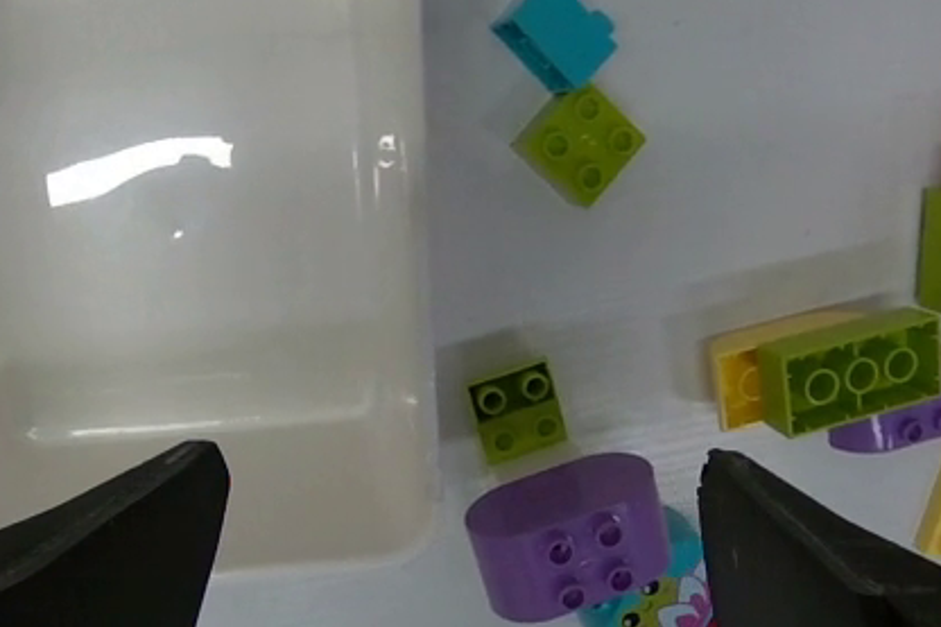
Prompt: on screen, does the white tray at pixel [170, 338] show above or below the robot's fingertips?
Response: Above

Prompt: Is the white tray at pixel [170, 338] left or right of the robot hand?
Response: Left

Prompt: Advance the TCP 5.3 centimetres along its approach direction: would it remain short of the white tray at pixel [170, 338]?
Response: Yep

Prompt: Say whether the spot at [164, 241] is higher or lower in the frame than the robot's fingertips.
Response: Higher

